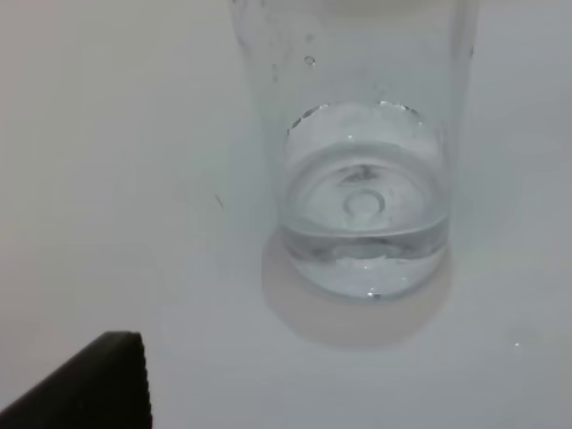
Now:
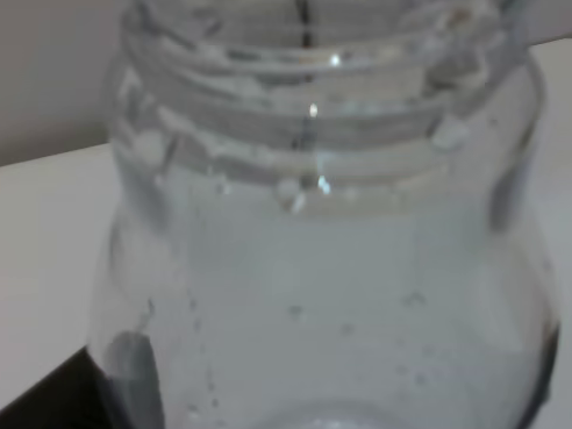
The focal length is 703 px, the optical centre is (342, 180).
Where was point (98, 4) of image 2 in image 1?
out of view
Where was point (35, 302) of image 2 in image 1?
[146, 72]
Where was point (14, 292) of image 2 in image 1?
[129, 65]
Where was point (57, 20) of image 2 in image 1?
out of view
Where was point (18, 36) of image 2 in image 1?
out of view
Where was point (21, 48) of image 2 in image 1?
out of view
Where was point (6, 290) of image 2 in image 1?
[122, 64]
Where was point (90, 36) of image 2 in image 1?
out of view
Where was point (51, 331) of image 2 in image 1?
[161, 90]
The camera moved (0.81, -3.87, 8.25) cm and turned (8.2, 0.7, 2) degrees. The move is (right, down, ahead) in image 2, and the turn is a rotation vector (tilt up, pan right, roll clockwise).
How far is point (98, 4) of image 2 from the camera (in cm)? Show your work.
Match in image 1: out of view, so can't triangulate
Estimated depth ≈ 29.0 cm
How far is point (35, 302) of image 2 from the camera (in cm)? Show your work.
Match in image 1: (146, 72)
Lens distortion: small
Corrected for the turn = (146, 72) rotated by (-8.2, -0.7, -2) degrees = (137, 180)
Parallax in y = 180 - 302 = -122 px
Pixels from centre = 180 - 180 = 0 px
Depth = (focal length · move down - pixels from centre · move ahead) / parallax = (703 · (-3.87) - 0 · 8.25) / (-122) = (-2720.61 - 0) / (-122) = -2720.61 / (-122) = 22.3 cm
